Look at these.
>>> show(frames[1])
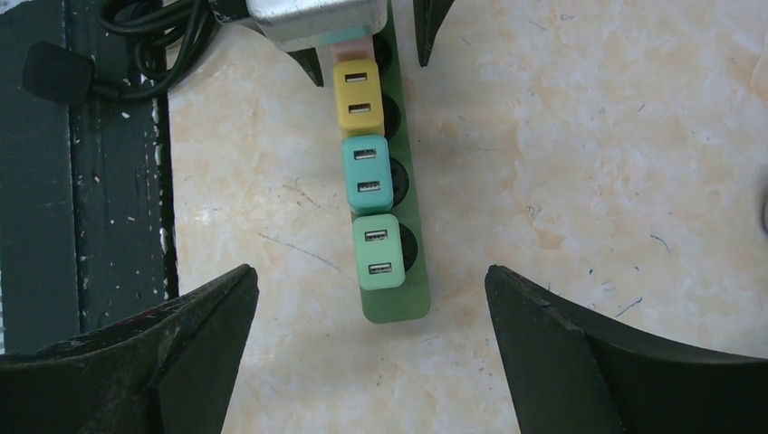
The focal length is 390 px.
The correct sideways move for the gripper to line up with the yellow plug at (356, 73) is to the left.
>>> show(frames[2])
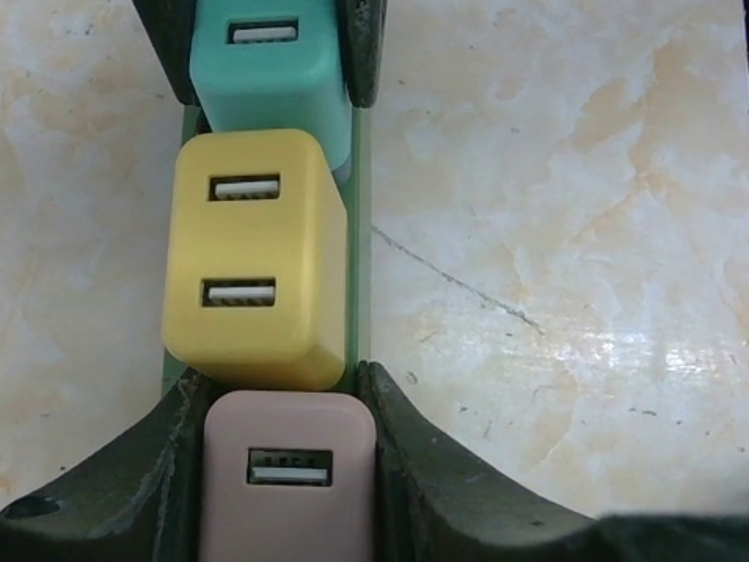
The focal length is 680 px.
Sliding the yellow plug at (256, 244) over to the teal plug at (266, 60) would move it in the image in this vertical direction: up.
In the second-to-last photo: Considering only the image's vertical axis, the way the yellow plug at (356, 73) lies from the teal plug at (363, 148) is up.
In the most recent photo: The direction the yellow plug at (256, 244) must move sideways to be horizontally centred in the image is right.
